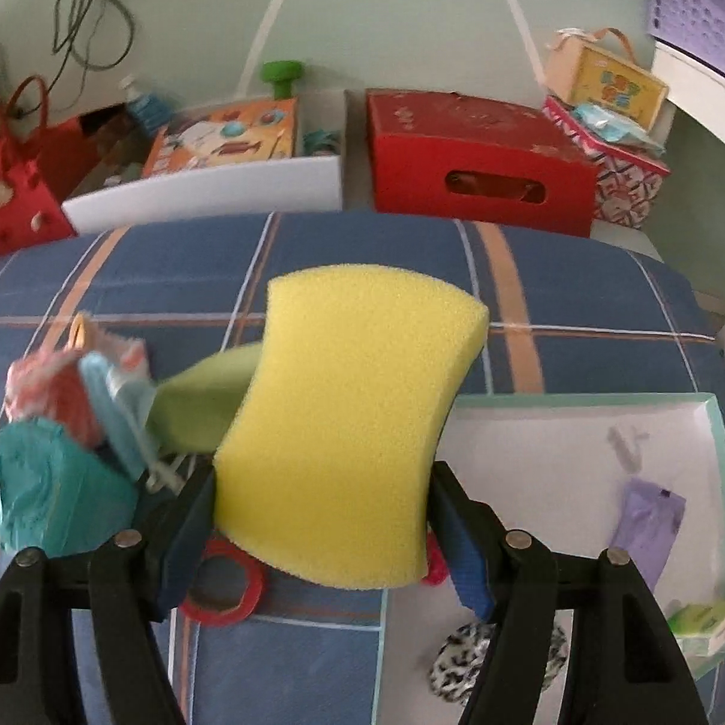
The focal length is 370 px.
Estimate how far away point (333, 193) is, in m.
0.397
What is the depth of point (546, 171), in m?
0.372
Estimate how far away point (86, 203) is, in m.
0.409
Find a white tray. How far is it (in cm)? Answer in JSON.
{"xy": [552, 456], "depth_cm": 20.7}
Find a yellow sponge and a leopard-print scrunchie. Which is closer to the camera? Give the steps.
Yellow sponge: pixel (348, 426), depth ≈ 9.9 cm
Leopard-print scrunchie: pixel (462, 659), depth ≈ 13.7 cm
Compare the depths: 9.9 < 13.7
Closer: yellow sponge
